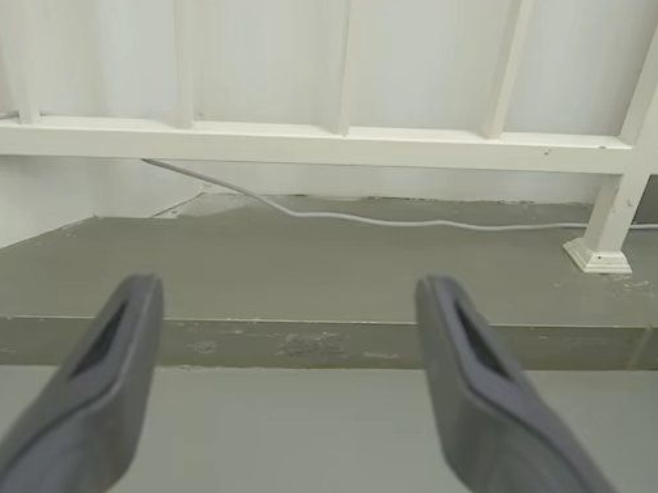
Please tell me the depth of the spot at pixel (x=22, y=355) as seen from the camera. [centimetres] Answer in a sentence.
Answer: In camera coordinates, the spot at pixel (x=22, y=355) has a depth of 74.2 cm.
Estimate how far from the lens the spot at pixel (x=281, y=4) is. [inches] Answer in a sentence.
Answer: From the lens, the spot at pixel (x=281, y=4) is about 37.1 in away.
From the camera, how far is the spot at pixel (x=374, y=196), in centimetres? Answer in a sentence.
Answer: The camera sees the spot at pixel (x=374, y=196) at a depth of 107.8 cm.
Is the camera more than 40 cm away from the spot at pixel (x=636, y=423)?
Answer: yes
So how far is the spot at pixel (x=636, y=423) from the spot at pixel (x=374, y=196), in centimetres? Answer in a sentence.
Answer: The real-world distance between the spot at pixel (x=636, y=423) and the spot at pixel (x=374, y=196) is approximately 50.6 cm.
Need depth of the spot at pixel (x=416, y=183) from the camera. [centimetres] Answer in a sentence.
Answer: The estimated depth of the spot at pixel (x=416, y=183) from the camera is 107.6 cm.
